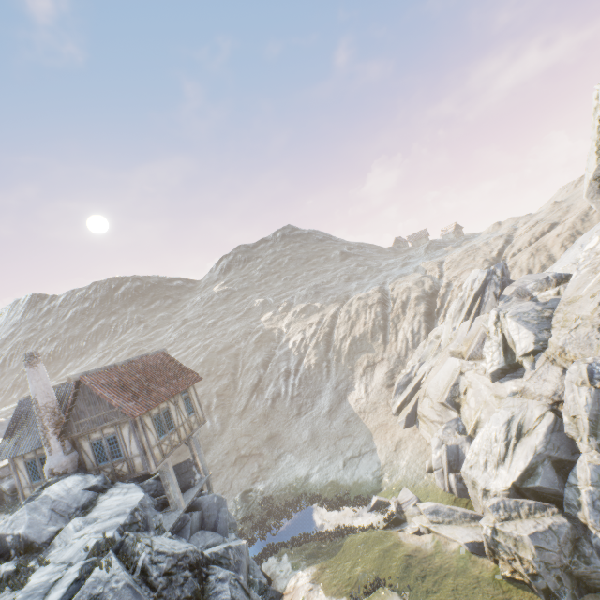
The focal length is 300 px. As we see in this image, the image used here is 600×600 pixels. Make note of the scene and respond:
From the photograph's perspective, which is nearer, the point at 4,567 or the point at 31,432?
the point at 4,567

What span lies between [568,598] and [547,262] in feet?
101

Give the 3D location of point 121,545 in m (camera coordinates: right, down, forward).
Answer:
(-6.08, 8.34, 10.21)

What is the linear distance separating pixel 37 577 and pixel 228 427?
31451 mm

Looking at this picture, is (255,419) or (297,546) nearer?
(297,546)

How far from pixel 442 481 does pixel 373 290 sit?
40.4m

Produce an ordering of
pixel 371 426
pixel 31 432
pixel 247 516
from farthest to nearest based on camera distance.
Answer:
pixel 371 426 → pixel 247 516 → pixel 31 432

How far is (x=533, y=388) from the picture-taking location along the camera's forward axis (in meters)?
17.5

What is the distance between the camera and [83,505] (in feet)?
43.2

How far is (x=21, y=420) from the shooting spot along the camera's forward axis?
61.0 ft

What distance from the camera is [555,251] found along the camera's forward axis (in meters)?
33.0

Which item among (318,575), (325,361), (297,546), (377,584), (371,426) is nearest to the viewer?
(377,584)

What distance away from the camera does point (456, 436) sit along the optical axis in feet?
69.8

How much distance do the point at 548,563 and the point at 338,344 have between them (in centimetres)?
3449

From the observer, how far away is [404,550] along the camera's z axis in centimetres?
1592

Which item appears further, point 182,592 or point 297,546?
point 297,546

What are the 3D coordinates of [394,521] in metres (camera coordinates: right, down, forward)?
(5.92, 13.93, 18.84)

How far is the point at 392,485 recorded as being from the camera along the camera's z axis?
22391 mm

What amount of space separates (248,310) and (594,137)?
224 feet

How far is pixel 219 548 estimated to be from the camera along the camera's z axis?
45.1 feet

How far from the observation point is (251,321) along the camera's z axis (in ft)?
231

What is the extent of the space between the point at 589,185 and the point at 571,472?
1604cm

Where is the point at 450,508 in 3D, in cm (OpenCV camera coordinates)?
(876, 1215, 1747)
